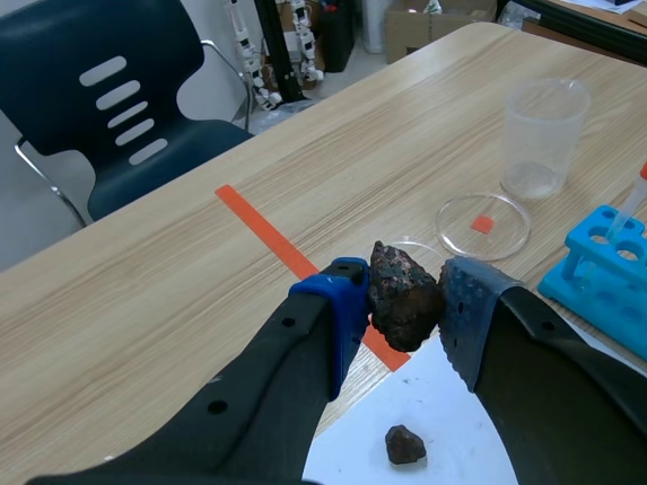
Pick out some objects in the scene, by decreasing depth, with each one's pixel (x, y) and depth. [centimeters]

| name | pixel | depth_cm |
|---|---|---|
| cardboard box | [285, 17] | 195.1 |
| dark blue chair | [102, 80] | 95.9 |
| clear petri dish | [482, 227] | 44.3 |
| clear petri dish | [430, 258] | 42.5 |
| clear plastic cup | [544, 121] | 39.6 |

